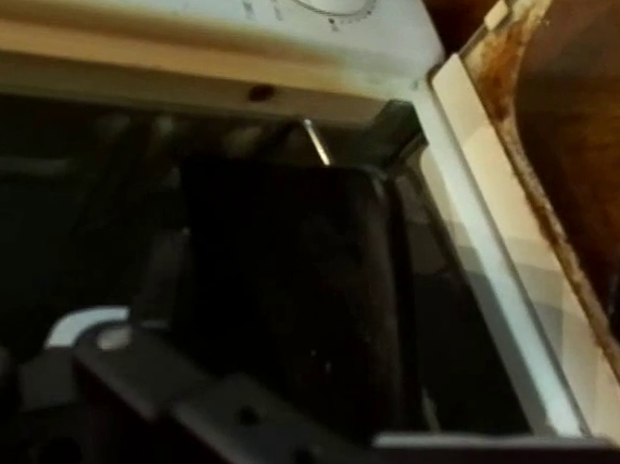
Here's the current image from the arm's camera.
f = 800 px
> For pixel (188, 365) and pixel (136, 184), which is farther from the camera? Format: JSON
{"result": "pixel (136, 184)"}
> What's the depth of pixel (49, 55) in this frame, in meters? Format: JSON
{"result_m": 0.182}
> Estimate the distance between the camera and pixel (264, 430). I need it in meters. Format: JSON
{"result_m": 0.091}
> Depth reading at pixel (184, 407), in meters? Format: JSON
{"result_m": 0.094}
> Estimate depth: pixel (109, 160). I need it in meters. Format: JSON
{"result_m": 0.221}
> How far apart, point to point, are pixel (109, 160) and pixel (146, 72), in meters? Format: JSON
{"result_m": 0.035}
> Pixel (184, 407) and pixel (49, 55): distance, in meters? Format: JSON
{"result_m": 0.118}
